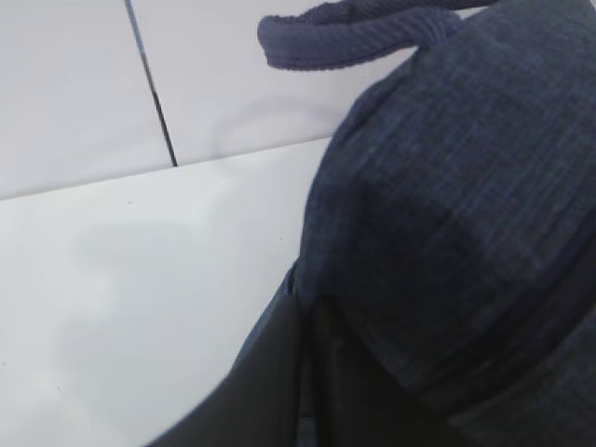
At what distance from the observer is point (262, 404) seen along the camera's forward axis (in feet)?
0.236

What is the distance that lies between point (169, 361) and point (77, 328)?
5.9cm

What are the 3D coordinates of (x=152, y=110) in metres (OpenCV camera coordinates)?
(-0.118, -0.080, 0.373)

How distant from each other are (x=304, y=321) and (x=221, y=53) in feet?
1.003

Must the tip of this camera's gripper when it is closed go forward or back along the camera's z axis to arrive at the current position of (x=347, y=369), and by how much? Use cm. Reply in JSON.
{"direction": "back", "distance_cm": 3.8}

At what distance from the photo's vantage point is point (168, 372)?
0.235 meters

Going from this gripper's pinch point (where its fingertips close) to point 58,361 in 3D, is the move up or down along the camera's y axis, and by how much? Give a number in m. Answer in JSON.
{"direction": "down", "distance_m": 0.044}

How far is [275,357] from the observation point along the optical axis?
86mm

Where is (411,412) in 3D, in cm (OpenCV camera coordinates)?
(1.7, 3.0, 6.9)

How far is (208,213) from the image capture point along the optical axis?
32.9cm

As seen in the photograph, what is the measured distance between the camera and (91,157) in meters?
0.368

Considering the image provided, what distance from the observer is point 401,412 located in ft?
0.227

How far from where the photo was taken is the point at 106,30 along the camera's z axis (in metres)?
0.324

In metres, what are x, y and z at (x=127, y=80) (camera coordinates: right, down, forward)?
(-0.131, -0.098, 0.354)

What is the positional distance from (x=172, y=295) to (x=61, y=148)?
0.571 feet

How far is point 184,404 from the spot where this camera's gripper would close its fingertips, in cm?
13.3

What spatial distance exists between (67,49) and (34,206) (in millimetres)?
114

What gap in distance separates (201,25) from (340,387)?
0.324 meters

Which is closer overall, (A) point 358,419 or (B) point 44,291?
(A) point 358,419

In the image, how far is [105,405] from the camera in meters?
0.221

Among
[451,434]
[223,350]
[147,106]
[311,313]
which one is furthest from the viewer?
[147,106]

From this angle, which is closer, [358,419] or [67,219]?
[358,419]

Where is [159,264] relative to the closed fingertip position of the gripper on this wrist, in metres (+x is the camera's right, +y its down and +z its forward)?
(-0.090, 0.000, 0.171)

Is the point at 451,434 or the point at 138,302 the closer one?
the point at 451,434

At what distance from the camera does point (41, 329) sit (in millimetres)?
255

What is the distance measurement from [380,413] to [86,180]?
1.134 feet

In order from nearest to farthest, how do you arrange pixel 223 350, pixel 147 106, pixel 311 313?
pixel 311 313 → pixel 223 350 → pixel 147 106
